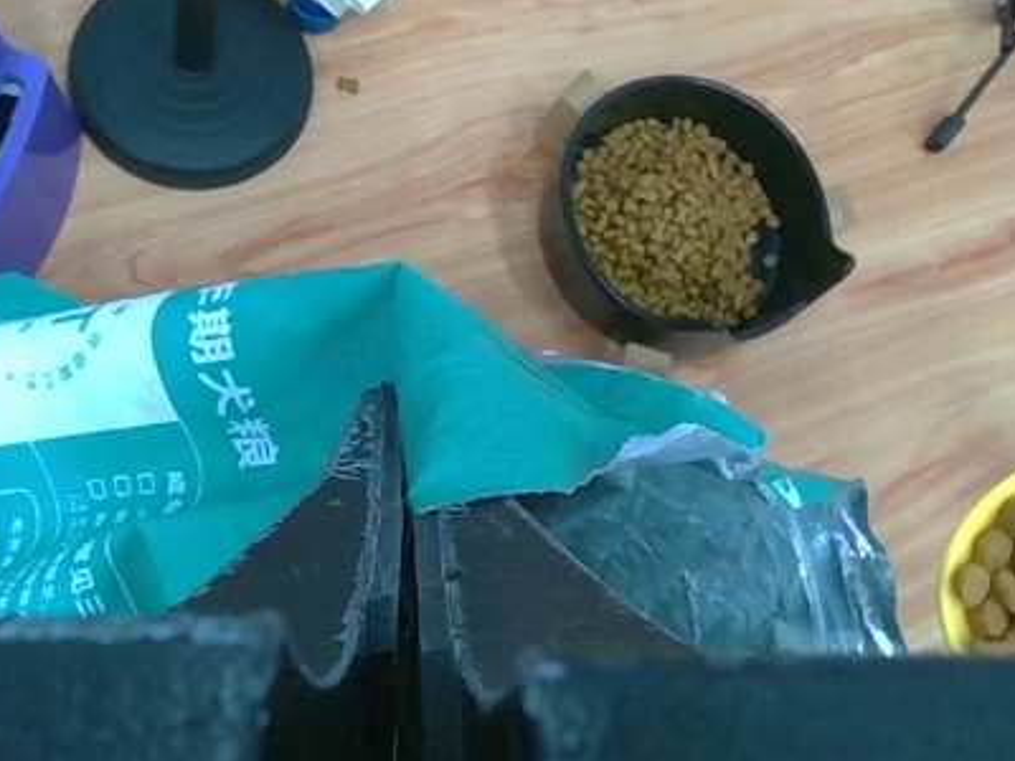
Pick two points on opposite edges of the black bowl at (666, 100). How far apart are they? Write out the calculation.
Real span ≈ 13.2 cm
Edges: (552, 269), (809, 160)
Apparent span = √((809 − 552)² + (269 − 160)²) = 279 px
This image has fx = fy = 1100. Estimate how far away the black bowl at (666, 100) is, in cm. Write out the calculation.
Distance = focal length × real span ÷ apparent span = 1100 × 13.2 ÷ 279 = 52.0 cm
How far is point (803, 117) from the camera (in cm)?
57.6
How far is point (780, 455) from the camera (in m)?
0.510
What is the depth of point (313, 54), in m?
0.526
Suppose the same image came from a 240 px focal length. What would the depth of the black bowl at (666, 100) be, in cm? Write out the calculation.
Distance = focal length × real span ÷ apparent span = 240 × 13.2 ÷ 279 = 11.4 cm
